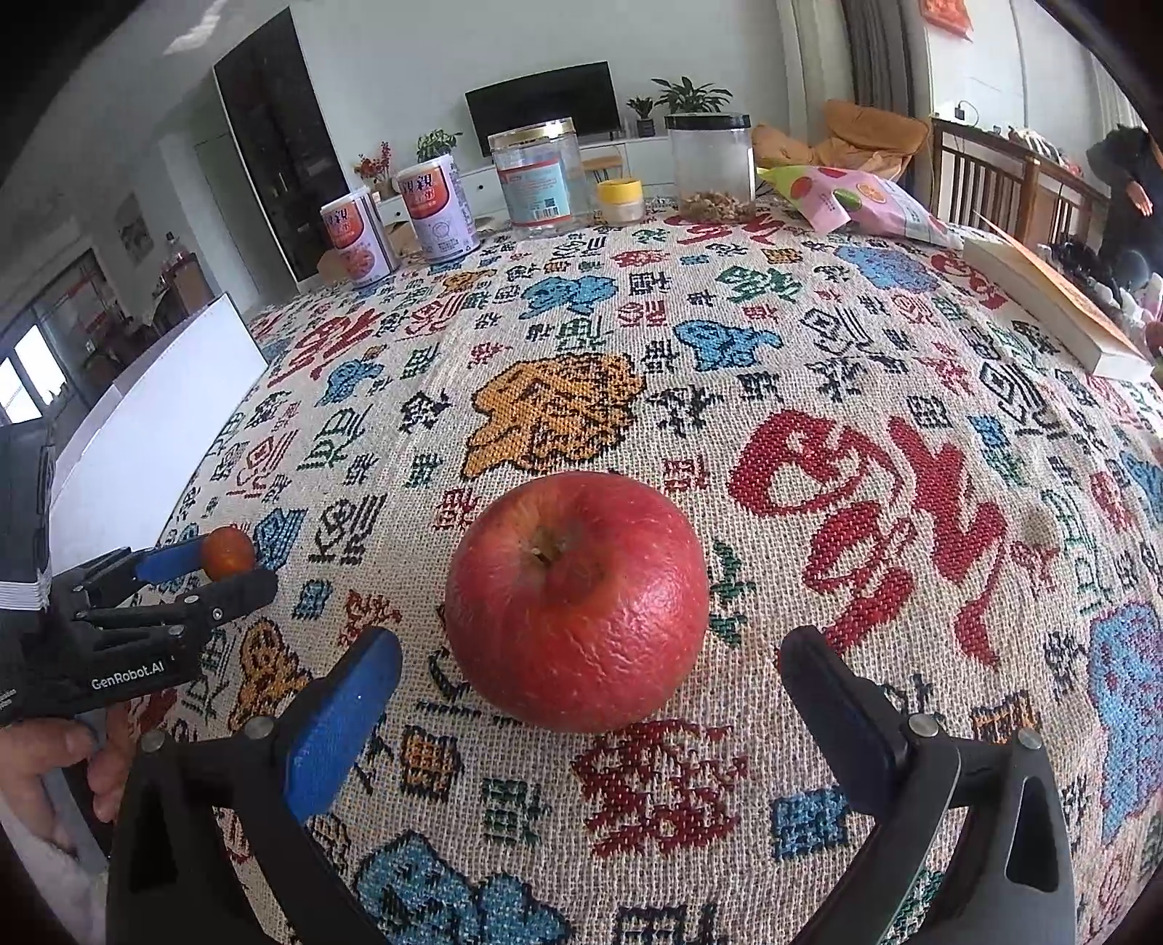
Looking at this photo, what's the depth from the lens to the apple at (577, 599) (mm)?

92

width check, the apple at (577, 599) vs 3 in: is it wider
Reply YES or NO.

NO

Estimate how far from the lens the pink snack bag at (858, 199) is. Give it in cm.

28.7

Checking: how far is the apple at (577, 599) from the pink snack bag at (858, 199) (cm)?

43.7

